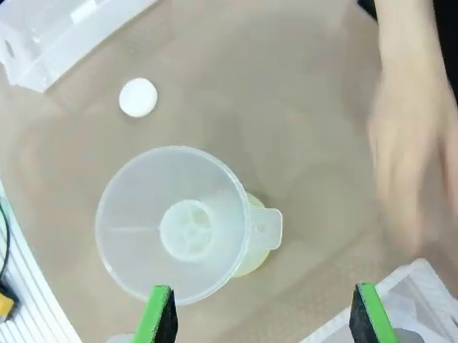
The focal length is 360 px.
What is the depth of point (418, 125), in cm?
28.8
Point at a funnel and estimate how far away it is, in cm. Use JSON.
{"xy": [181, 227], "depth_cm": 26.9}
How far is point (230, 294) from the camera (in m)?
0.423
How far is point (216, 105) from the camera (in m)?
0.450
